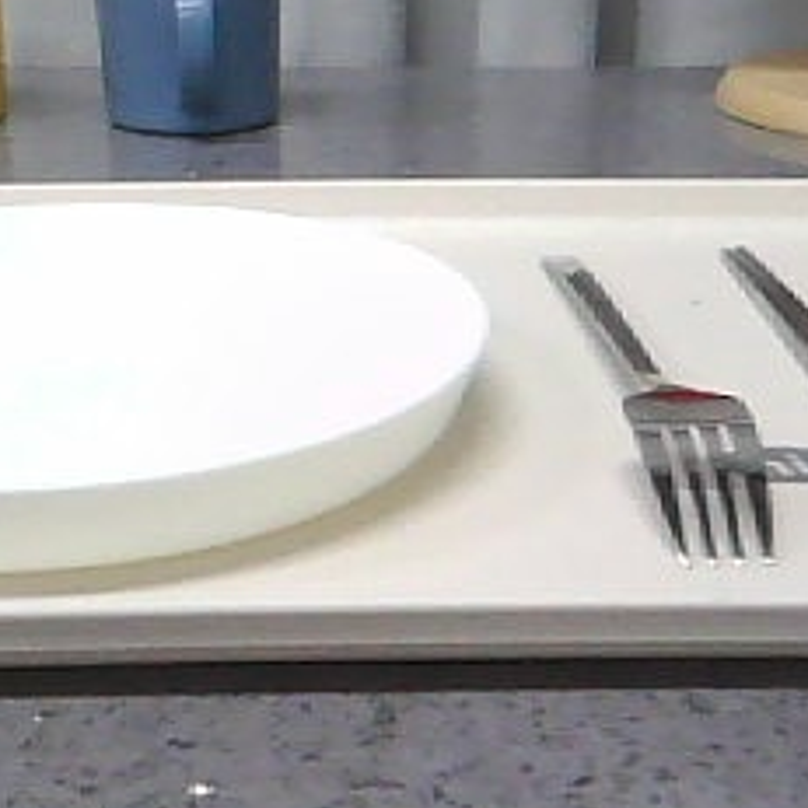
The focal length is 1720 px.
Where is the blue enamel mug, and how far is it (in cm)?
(190, 12), 60.3 cm
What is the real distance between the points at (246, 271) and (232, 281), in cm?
0.5
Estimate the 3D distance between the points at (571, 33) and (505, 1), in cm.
3.3
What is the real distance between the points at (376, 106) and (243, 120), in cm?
15.6
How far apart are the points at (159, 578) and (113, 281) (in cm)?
16.5
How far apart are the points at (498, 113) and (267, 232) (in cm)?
36.9
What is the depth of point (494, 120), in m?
0.781
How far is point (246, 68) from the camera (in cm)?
63.2
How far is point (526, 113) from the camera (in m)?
0.777
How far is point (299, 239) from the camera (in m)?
0.432
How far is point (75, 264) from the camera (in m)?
0.443
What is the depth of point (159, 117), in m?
0.633
